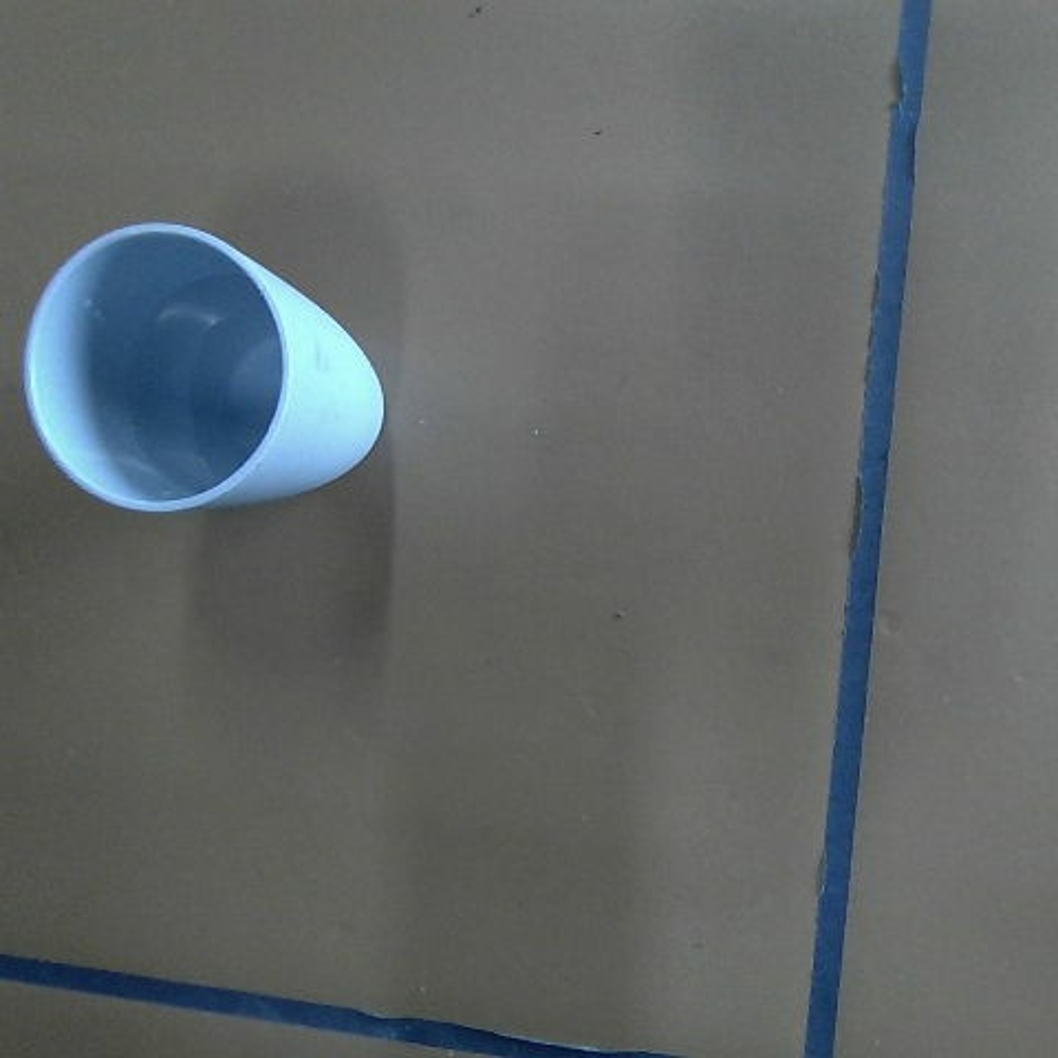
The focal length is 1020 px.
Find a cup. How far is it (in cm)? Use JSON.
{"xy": [190, 384], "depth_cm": 35.2}
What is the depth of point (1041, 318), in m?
0.36
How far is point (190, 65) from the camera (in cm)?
38.9
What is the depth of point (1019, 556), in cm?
35.8
